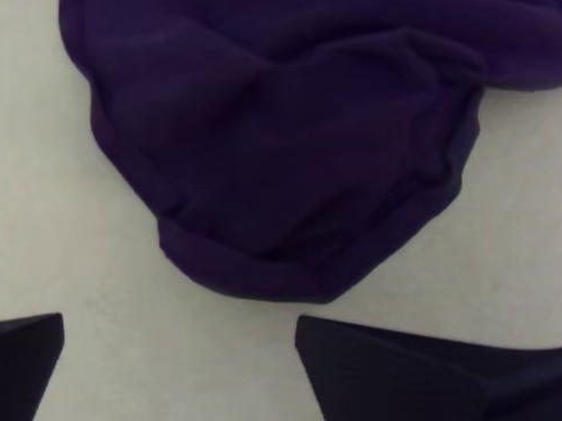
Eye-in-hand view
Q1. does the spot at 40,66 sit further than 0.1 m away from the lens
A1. yep

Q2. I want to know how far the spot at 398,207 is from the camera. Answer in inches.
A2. 7.6 in, roughly.

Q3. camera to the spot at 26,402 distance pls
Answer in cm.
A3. Looks like 6.9 cm.

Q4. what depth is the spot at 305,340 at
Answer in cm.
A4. It's about 10.6 cm away.

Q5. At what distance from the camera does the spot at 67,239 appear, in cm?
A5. Roughly 19.0 cm.

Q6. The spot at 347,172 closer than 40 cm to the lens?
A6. yep

